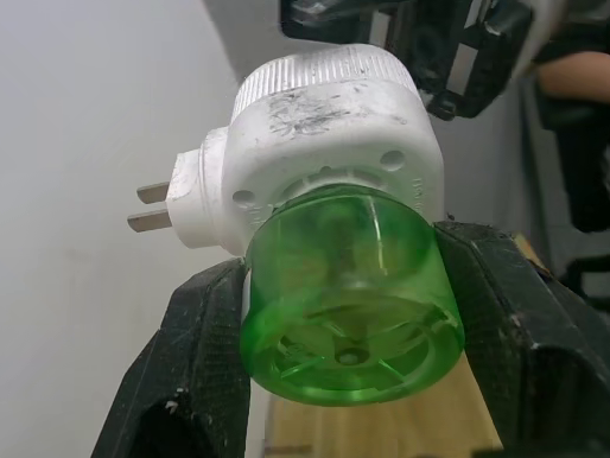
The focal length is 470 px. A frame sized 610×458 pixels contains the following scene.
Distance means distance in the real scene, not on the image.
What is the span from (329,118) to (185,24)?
0.500 m

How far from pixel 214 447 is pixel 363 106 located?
7.1 cm

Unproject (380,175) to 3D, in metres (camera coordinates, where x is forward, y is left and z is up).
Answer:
(0.101, -0.016, 0.012)

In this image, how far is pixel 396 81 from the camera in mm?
110

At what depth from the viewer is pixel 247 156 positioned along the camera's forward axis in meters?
0.100

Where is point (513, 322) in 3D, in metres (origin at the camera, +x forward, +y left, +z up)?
(0.065, -0.029, -0.013)

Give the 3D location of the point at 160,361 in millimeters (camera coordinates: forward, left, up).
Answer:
(70, 22, -20)

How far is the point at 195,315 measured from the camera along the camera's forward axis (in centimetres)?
7.9

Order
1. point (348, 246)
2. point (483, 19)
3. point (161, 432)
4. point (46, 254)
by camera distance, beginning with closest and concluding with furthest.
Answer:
1. point (161, 432)
2. point (348, 246)
3. point (483, 19)
4. point (46, 254)

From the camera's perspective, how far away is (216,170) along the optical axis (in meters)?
0.117

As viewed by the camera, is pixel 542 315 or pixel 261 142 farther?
pixel 261 142

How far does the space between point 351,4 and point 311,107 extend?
3.5 centimetres

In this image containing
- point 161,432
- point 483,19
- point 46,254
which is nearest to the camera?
point 161,432

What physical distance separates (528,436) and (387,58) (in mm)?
89

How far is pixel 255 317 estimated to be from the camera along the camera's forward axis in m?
0.085

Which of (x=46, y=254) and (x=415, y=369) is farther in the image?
(x=46, y=254)

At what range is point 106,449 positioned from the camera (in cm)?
6.1

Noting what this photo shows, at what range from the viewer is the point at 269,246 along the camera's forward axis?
0.094 m

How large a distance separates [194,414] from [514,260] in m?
0.056

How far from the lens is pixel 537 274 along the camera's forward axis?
0.241 feet

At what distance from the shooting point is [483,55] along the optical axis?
16.6cm

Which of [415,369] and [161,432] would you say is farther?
[415,369]

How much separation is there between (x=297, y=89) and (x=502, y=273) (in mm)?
61
